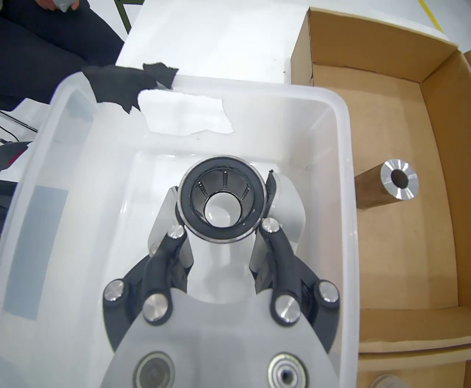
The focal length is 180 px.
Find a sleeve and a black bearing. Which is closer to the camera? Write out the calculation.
Sleeve: at (368, 191), depth ≈ 16.0 cm
Black bearing: at (258, 200), depth ≈ 10.3 cm
Depths: 10.3 < 16.0
Answer: black bearing
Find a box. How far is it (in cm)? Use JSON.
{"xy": [404, 239], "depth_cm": 17.7}
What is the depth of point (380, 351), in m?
0.099
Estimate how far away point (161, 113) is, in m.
0.143
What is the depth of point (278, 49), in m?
0.252
